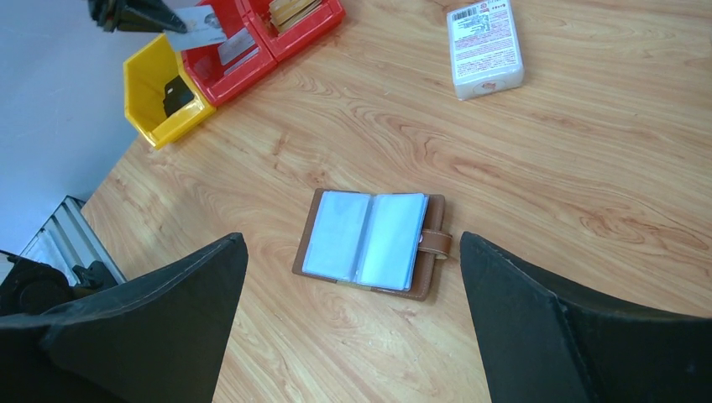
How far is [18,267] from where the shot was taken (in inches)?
15.03

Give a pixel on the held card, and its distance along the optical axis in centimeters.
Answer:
(197,32), 49.3 centimeters

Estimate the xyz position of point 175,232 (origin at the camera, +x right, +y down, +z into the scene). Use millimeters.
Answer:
(-255, 48, 515)

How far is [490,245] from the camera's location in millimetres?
122

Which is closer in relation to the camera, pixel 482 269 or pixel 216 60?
pixel 482 269

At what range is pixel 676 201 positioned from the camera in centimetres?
28.5

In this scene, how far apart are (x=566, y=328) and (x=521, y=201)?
0.939 ft

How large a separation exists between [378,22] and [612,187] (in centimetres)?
36.6

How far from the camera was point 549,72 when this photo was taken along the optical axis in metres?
0.373

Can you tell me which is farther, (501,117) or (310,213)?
(310,213)

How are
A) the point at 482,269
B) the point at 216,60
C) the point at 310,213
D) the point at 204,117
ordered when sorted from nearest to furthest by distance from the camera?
the point at 482,269 < the point at 310,213 < the point at 204,117 < the point at 216,60

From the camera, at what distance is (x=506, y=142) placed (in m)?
0.363

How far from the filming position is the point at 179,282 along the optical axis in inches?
3.68

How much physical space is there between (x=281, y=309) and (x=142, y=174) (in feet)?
1.262

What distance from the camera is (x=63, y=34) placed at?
0.565 m

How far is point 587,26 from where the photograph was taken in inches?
14.77

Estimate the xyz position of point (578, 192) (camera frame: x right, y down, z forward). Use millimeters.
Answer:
(201, -6, 318)

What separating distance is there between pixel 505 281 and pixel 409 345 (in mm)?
250
